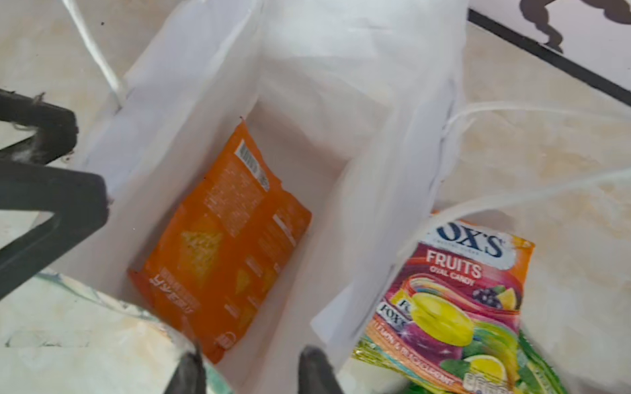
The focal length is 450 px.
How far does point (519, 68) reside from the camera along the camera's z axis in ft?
1.826

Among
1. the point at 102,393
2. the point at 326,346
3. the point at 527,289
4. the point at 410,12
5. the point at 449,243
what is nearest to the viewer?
the point at 326,346

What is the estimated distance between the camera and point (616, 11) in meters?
0.537

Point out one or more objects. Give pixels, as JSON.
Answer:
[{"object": "orange snack packet", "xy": [226, 250]}]

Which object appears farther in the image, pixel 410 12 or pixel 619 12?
pixel 619 12

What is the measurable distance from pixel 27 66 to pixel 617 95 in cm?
68.9

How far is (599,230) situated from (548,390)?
169mm

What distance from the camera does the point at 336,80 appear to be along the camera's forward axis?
0.338 metres

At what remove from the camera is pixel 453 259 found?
0.436 meters

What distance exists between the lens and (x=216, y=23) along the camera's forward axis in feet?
0.712

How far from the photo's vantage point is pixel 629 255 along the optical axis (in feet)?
1.689

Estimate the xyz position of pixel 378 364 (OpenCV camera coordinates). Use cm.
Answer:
(4.7, 12.6, 41.9)

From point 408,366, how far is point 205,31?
1.019 feet

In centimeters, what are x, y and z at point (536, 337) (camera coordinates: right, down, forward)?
(19.4, 11.3, 47.3)

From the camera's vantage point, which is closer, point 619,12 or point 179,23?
point 179,23

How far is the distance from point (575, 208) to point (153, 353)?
43.6 cm

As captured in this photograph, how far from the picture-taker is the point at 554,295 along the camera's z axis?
48.7cm

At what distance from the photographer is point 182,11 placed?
20.1cm
